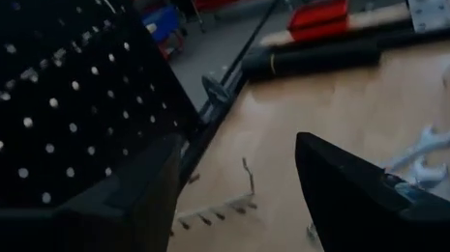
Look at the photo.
Q1. In the direction the gripper is pointing, how far off is the black peg board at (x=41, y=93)?
A1. 18.9 cm

Q2. What advance is still needed to bring the fingertips level with the wrench at (x=433, y=141)?
A2. 18.1 cm

Q3. sideways offset the wrench at (x=433, y=141) vs gripper
A3. 21.3 cm right

Q4. So is the black peg board left of the fingers, or right of them?
A4. left

